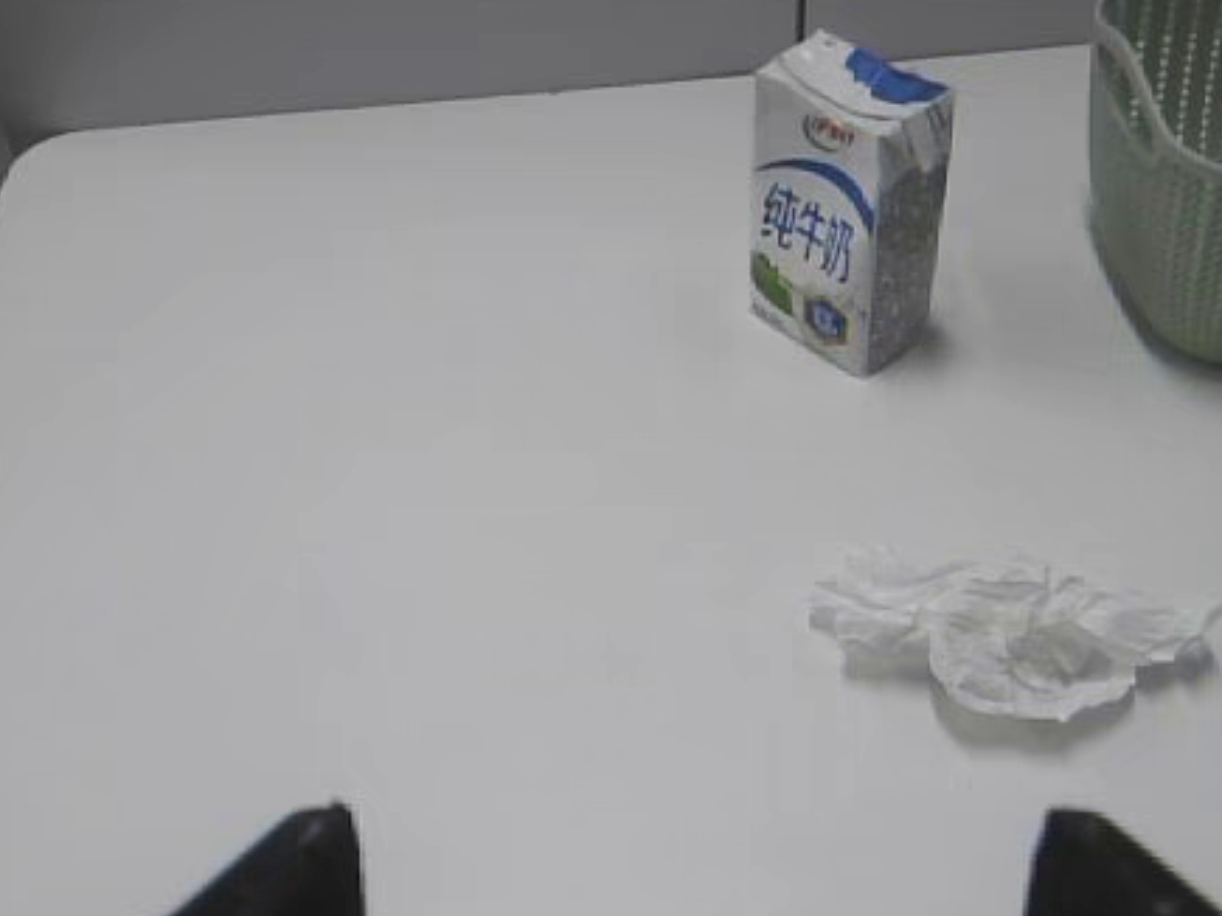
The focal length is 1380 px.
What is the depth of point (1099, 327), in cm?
54.6
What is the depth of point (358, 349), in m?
0.56
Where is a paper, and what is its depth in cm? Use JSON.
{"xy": [1023, 642], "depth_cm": 42.2}
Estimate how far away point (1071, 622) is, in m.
0.42
